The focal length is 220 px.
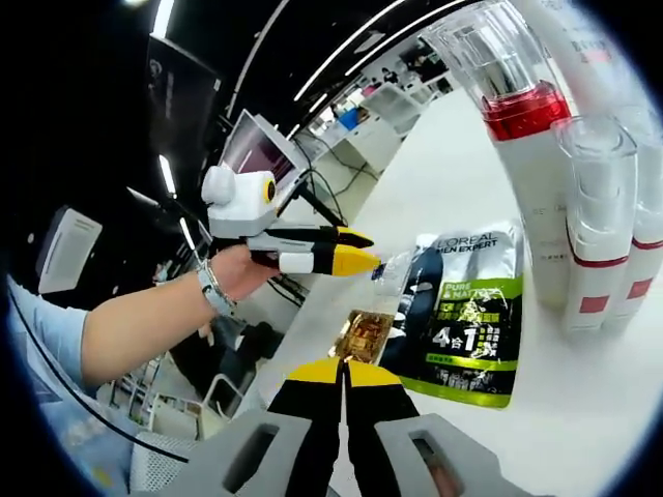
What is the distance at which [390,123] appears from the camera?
1.718m

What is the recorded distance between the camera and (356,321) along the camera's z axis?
0.237 meters

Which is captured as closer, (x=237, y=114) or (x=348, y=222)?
(x=348, y=222)

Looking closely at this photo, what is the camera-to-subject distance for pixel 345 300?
11.03 inches

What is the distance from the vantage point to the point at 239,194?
0.623 feet

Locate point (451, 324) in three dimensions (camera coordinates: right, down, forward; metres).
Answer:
(0.081, 0.051, 0.149)

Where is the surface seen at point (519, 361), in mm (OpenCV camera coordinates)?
(108, 64, 93)

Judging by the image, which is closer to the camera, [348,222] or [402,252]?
[402,252]

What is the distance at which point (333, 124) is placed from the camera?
260.6 centimetres

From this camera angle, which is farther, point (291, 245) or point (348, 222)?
point (348, 222)

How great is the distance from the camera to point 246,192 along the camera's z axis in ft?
0.626

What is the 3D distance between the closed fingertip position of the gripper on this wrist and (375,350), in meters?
0.072

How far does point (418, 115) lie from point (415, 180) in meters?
1.586

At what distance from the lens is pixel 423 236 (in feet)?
0.798

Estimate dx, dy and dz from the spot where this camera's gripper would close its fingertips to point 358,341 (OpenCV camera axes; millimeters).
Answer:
(2, 29, 86)

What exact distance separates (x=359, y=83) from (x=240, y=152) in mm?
5035

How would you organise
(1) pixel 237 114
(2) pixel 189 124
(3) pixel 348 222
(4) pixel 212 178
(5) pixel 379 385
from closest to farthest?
(5) pixel 379 385
(4) pixel 212 178
(2) pixel 189 124
(3) pixel 348 222
(1) pixel 237 114

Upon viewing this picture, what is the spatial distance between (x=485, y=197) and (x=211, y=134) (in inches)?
26.41

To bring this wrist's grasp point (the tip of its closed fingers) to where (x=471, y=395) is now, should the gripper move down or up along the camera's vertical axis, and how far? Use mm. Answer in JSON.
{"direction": "down", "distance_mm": 33}

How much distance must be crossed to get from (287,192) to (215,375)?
1.112 metres

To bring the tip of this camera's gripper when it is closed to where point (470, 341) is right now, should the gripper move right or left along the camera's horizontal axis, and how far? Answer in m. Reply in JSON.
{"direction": "right", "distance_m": 0.077}

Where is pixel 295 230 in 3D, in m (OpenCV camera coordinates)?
(-0.059, -0.034, 0.255)

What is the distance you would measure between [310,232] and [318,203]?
0.511 meters

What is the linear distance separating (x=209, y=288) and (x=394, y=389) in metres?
0.231

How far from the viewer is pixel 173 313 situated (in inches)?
8.24

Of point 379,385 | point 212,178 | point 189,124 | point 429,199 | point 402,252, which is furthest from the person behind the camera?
point 189,124

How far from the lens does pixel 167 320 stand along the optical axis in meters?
0.205
